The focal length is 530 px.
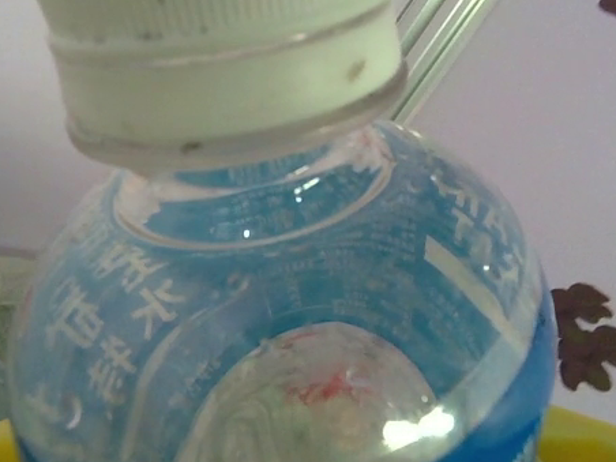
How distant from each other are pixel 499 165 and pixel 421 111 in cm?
6.5

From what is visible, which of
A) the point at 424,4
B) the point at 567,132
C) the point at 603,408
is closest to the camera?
the point at 603,408

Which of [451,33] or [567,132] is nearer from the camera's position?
[567,132]

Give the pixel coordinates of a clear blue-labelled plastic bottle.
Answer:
(282,325)

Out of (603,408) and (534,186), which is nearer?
(603,408)

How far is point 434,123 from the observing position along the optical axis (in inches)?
13.89

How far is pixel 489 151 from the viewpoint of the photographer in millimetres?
331

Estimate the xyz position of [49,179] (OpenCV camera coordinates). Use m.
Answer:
(-0.132, -0.026, 0.263)

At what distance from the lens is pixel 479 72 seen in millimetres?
340

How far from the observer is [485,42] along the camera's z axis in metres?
0.340

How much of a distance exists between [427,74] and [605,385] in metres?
0.209

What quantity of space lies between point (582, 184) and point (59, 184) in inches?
11.16

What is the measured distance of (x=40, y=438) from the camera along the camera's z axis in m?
0.071

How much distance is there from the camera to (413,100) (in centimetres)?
35.3

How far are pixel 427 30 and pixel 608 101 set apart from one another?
117 mm

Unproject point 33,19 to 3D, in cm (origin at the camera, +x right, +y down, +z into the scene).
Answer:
(-11.5, -8.8, 21.2)

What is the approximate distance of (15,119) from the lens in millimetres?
234

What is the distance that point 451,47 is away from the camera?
13.60 inches
